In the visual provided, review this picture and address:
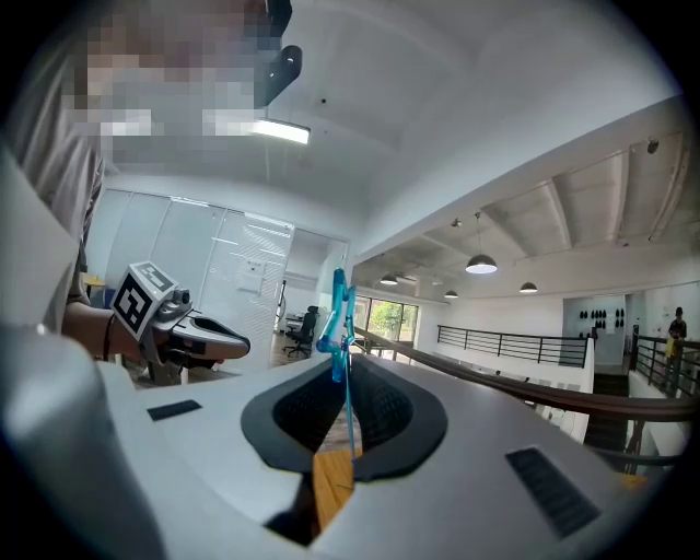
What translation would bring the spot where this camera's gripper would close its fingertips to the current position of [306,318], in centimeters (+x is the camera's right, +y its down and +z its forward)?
(-85.1, 78.8, 305.4)

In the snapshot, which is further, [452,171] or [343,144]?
[343,144]

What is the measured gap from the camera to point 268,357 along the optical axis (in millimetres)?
2027

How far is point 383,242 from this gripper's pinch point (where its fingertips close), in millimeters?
1933

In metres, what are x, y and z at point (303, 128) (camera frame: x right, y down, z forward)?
(-0.434, -1.378, 1.206)

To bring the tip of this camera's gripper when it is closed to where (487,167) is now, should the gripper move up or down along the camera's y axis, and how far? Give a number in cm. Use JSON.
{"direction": "up", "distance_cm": 74.2}

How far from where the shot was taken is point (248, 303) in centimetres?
201.3

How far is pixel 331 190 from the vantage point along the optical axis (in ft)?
8.499

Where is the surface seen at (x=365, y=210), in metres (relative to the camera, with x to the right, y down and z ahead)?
(0.273, -1.147, 2.760)

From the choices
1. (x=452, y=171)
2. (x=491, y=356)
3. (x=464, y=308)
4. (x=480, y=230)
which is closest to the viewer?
(x=452, y=171)

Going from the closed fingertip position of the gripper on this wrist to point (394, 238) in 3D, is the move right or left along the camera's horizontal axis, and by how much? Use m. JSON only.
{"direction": "right", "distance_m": 0.503}

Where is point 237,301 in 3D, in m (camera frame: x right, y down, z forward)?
(-1.506, 0.336, 1.962)

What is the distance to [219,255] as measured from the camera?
6.299 feet

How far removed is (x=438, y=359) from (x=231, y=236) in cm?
273.2

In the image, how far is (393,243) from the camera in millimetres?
1902

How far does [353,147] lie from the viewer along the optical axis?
2088mm

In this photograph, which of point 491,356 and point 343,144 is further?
point 491,356

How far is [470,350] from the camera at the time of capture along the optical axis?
202.44 inches

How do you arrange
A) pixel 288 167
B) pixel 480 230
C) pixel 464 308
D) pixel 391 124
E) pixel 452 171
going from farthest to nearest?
pixel 464 308
pixel 480 230
pixel 288 167
pixel 391 124
pixel 452 171

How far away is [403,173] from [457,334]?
6500 millimetres

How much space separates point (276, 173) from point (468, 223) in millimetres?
4016

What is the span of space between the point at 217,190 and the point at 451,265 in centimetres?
665.3

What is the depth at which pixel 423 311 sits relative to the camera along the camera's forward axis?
622.0 cm

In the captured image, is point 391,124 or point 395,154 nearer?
point 391,124

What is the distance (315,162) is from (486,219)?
358.8 centimetres

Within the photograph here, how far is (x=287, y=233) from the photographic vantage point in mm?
2302

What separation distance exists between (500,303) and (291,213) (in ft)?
21.777
